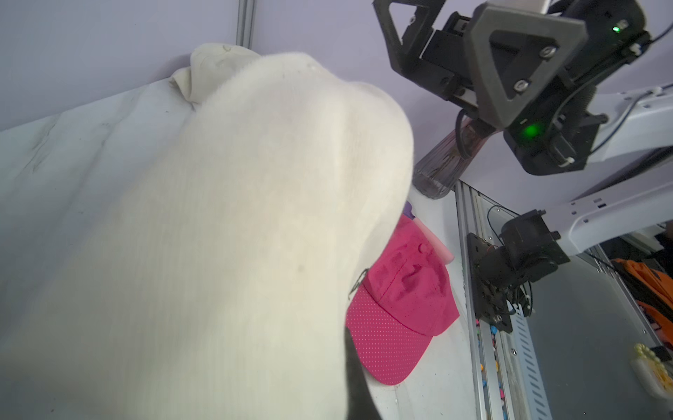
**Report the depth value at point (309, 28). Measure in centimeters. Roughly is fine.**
It's roughly 61 centimeters from the lens.

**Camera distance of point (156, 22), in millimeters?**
Estimated at 435 millimeters.

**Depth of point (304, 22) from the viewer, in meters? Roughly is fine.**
The camera is 0.60 meters from point (304, 22).

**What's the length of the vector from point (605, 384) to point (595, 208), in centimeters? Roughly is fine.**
They're about 35 centimeters apart.

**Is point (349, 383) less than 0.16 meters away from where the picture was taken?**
yes

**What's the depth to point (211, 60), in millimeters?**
Roughly 452 millimeters from the viewpoint.

